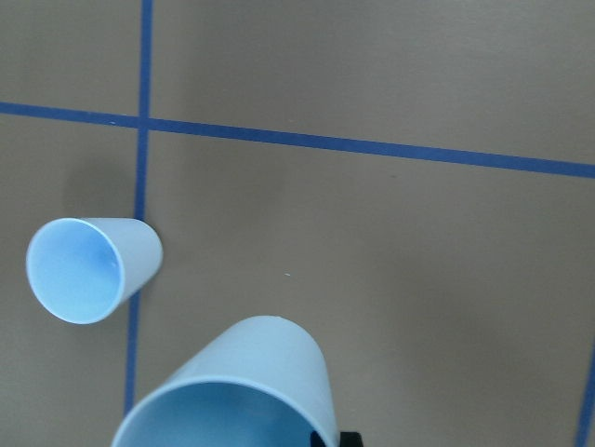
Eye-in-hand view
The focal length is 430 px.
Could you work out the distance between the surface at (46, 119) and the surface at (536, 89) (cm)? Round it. 41 centimeters
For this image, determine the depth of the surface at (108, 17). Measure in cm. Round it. 37 centimeters
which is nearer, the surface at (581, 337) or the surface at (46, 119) The surface at (581, 337)
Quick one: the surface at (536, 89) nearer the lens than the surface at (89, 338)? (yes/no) Yes
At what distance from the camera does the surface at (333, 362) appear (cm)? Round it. 37 centimeters
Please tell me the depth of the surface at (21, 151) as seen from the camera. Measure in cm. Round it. 40 centimeters
